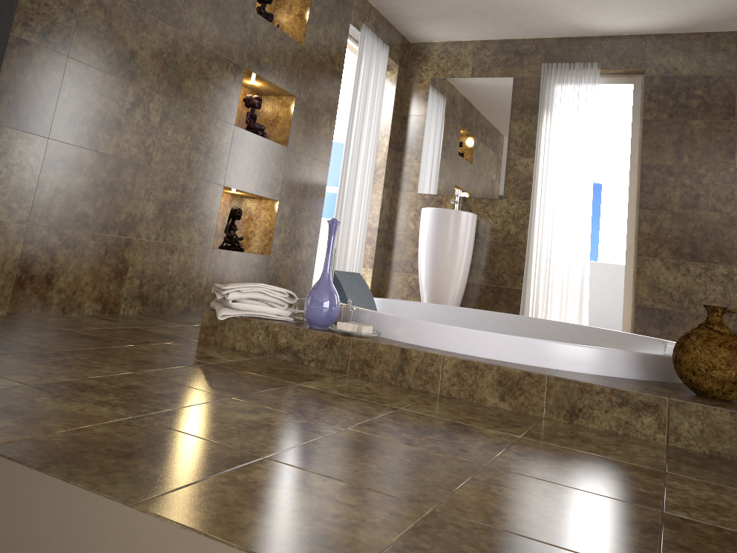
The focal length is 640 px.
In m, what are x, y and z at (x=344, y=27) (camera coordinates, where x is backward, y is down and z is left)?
(-4.62, -1.87, 0.19)

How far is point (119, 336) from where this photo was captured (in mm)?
2480

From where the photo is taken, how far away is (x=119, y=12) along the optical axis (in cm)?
277

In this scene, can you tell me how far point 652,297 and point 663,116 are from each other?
1.38 metres

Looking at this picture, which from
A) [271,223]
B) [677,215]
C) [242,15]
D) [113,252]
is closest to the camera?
[113,252]

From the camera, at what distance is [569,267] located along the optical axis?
5105 mm

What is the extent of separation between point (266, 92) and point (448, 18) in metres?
1.88

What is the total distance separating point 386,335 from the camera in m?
2.48

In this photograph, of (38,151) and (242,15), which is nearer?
(38,151)

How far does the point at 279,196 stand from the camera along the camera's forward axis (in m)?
4.18

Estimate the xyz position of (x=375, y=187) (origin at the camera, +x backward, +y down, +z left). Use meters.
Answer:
(-5.66, -0.78, -0.06)

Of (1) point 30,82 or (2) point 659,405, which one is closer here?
(2) point 659,405

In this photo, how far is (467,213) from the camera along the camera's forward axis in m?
5.15

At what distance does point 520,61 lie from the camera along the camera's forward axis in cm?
534

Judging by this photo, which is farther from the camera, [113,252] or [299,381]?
[113,252]

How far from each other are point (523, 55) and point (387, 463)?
4.74 metres

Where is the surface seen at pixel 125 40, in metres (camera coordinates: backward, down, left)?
(-2.83, -1.08, 1.14)

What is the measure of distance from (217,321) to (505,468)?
4.75 feet

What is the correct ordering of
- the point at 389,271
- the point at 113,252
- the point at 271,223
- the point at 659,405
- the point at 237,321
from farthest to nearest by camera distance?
the point at 389,271 → the point at 271,223 → the point at 113,252 → the point at 237,321 → the point at 659,405

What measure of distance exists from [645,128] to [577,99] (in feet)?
1.87

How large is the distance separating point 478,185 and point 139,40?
130 inches

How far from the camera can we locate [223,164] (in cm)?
362

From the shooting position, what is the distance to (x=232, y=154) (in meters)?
3.68
